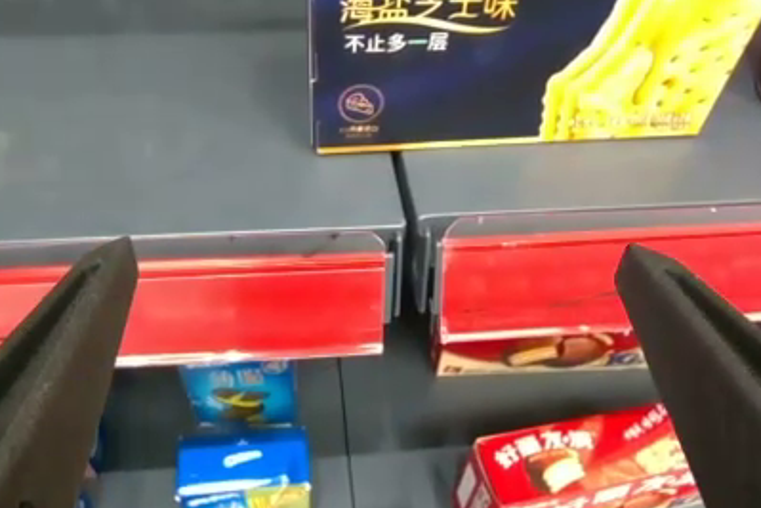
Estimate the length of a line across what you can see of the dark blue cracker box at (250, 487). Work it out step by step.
Real size ~ 9.4 cm
Edge pixels: (178, 493), (309, 483)
Apparent size = sqrt((309 - 178)**2 + (493 - 483)**2) = 131 px
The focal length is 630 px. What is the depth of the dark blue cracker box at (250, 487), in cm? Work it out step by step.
Distance = focal length * real size / apparent size = 630 * 9.4 / 131 = 45.2 cm
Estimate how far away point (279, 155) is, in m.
0.245
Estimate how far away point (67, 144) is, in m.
0.249
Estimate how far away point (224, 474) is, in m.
0.450
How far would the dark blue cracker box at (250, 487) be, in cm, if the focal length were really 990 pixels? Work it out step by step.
Distance = focal length * real size / apparent size = 990 * 9.4 / 131 = 71.0 cm
